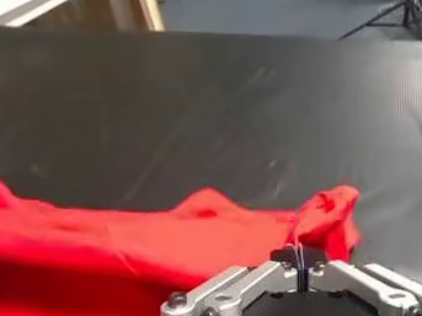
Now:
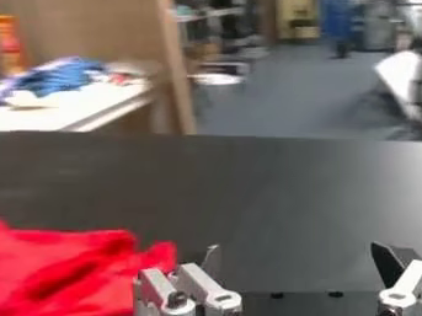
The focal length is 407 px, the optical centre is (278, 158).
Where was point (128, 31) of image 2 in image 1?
out of view
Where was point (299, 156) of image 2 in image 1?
[249, 59]
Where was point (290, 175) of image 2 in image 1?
[236, 83]
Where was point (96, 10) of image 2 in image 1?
out of view
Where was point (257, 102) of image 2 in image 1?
out of view
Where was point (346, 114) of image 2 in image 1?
out of view
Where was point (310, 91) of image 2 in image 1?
out of view
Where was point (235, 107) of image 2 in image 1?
out of view
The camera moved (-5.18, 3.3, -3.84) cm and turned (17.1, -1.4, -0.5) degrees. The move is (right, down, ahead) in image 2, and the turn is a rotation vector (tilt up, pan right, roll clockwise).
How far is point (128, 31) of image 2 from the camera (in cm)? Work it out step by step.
Match in image 1: out of view, so can't triangulate
Estimated depth ~ 144.7 cm
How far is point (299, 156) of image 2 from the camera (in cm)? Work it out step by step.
Match in image 1: (249, 59)
Lens distortion: small
With the camera's turn undone = (249, 59) rotated by (-17.1, 1.4, 0.5) degrees = (260, 182)
Parallax in x = 260 - 299 = -39 px
Pixels from centre = 260 - 278 = -18 px
Depth = (focal length * move right - pixels from centre * move ahead) / parallax = (407 * (-5.18) - (-18) * (-3.84)) / (-39) = (-2108.26 - 69.12) / (-39) = -2177.38 / (-39) = 55.8 cm
